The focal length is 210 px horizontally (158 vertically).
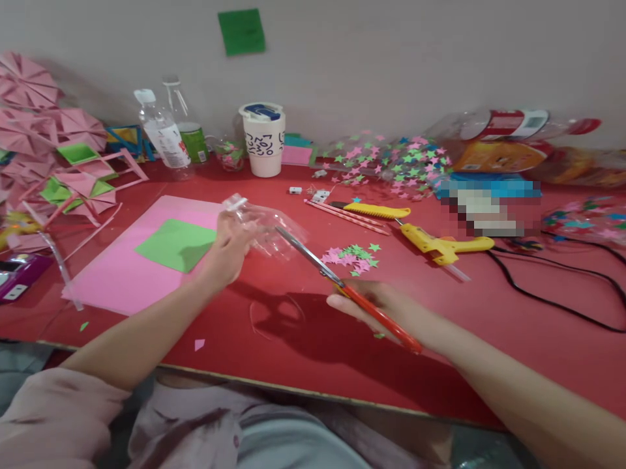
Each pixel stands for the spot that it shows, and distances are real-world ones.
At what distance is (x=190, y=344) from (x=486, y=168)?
70.1 centimetres

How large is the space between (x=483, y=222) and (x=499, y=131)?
21.9 cm

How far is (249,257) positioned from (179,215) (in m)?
0.195

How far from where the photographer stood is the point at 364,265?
37.0 cm

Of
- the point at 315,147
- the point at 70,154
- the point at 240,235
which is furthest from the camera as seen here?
the point at 315,147

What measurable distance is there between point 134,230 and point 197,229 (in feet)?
0.421

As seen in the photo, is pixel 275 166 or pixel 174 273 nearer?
pixel 174 273

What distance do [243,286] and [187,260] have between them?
12.3 centimetres

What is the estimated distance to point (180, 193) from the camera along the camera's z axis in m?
0.420

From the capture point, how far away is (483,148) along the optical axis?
0.500m

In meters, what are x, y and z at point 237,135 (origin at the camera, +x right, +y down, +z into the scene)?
(-0.183, -0.323, 0.476)

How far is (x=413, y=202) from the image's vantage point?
49.8cm

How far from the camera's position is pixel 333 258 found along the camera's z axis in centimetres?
36.7

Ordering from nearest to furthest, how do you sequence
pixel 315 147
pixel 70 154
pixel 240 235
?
pixel 240 235 → pixel 70 154 → pixel 315 147

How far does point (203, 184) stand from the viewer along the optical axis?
0.456 m

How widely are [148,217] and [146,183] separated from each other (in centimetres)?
15.6

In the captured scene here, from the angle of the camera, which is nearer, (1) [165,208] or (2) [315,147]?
(1) [165,208]

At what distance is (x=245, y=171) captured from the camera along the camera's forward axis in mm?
511

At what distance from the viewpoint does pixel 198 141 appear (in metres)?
0.412

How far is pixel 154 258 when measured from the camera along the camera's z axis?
0.310 metres

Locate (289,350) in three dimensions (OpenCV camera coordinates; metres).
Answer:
(-0.031, 0.195, 0.264)

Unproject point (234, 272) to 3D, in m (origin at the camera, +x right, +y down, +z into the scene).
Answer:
(-0.097, 0.063, 0.242)

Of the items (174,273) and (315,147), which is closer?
(174,273)
